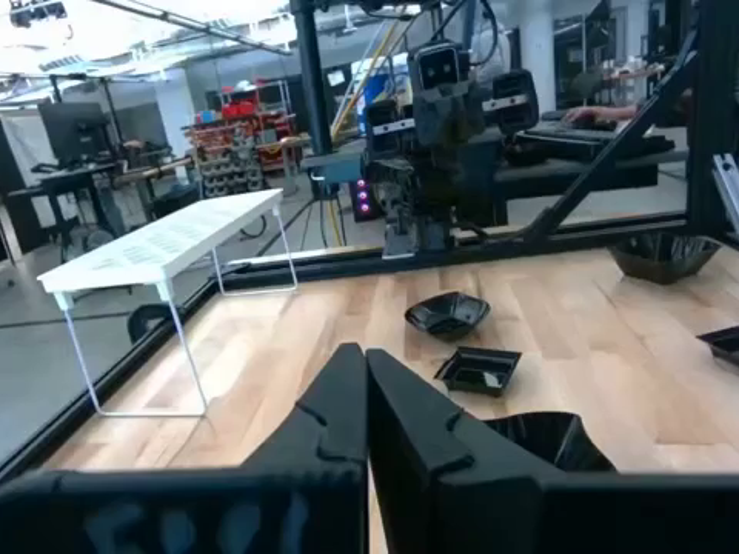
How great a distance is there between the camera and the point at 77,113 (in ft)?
12.32

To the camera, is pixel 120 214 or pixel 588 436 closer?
pixel 588 436

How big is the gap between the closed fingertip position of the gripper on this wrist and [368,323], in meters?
0.45

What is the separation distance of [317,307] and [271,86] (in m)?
3.99

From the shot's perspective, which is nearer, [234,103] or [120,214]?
[120,214]

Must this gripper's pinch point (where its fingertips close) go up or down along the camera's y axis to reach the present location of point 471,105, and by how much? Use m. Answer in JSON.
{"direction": "up", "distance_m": 0.195}

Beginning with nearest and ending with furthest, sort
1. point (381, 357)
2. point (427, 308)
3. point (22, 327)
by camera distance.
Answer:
point (381, 357) → point (427, 308) → point (22, 327)

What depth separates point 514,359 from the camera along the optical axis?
1.423ft

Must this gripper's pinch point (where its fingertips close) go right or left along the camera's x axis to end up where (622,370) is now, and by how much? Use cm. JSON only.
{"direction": "right", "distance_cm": 19.7}

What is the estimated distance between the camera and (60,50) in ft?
13.51

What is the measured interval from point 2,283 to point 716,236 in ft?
16.24

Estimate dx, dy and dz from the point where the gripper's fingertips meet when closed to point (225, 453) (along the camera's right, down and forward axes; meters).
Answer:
(-0.117, 0.123, 0.283)

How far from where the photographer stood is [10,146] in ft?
13.60

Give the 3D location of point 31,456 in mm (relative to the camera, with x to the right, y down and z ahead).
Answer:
(-298, 159, 411)

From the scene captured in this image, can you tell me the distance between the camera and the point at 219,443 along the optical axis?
1.335 ft

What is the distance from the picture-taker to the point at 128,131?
161.85 inches

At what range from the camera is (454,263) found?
694 millimetres

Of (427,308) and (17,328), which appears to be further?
(17,328)

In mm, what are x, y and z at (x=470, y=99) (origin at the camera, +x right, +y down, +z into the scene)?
(100, -179, 513)

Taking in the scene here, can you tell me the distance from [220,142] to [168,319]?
361.7 cm

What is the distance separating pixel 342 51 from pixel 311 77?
9.492 feet

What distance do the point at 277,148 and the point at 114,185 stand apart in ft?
4.29

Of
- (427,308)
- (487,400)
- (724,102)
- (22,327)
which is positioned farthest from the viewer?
(22,327)

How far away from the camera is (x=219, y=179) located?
3.92m

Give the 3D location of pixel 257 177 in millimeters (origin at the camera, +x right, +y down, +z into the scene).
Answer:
(-899, -795, 3940)

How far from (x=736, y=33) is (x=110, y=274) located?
70.0 centimetres

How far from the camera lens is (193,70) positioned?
430.0 centimetres
